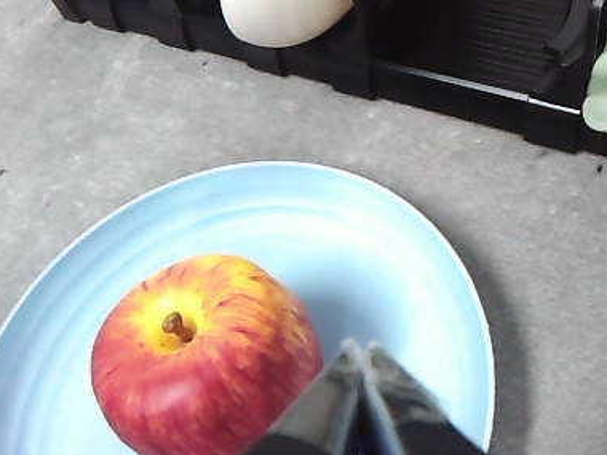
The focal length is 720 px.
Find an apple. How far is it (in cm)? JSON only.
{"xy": [206, 350], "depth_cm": 21.8}
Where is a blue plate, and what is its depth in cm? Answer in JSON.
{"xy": [376, 276], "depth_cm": 29.1}
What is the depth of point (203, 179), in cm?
31.3
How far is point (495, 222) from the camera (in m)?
0.298
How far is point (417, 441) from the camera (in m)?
0.095
